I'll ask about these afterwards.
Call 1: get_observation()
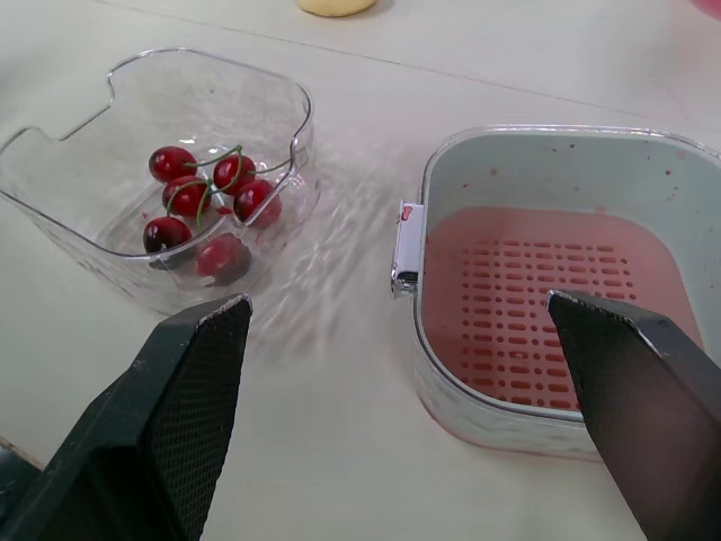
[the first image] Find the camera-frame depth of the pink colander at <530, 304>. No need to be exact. About 0.23 m.
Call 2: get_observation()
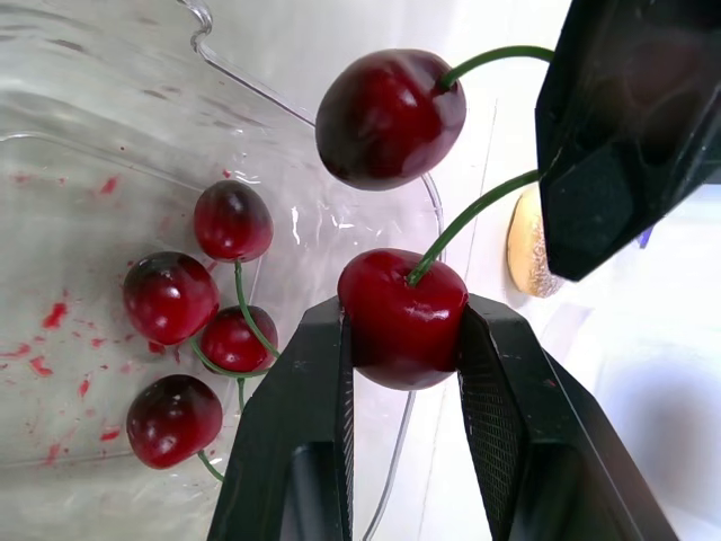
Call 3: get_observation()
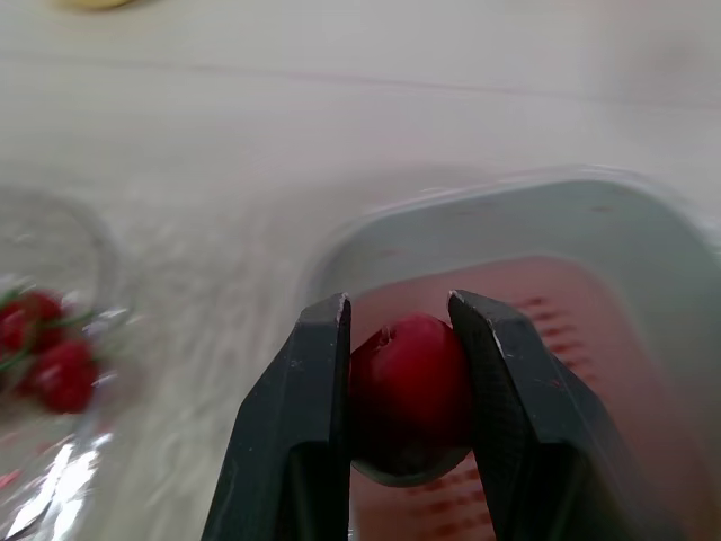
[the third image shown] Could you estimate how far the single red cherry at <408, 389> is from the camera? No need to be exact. About 0.08 m.
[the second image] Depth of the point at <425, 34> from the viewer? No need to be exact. About 0.24 m.
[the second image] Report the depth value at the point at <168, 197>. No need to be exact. About 0.15 m.
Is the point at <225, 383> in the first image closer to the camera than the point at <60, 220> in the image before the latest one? Yes.
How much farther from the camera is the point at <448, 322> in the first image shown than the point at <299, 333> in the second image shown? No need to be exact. 0.15 m.
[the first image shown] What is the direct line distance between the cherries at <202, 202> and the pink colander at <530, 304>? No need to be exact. About 0.21 m.
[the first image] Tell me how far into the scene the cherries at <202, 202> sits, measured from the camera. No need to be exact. About 0.29 m.
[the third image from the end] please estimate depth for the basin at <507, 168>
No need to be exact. About 0.24 m.
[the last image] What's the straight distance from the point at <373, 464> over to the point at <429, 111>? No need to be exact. About 0.25 m.
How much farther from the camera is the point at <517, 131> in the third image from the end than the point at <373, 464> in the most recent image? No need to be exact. 0.14 m.
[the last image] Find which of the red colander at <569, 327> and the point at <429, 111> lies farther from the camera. The point at <429, 111>.
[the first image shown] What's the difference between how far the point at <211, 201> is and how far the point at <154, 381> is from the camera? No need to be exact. About 0.23 m.
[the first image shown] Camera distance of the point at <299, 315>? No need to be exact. About 0.25 m.
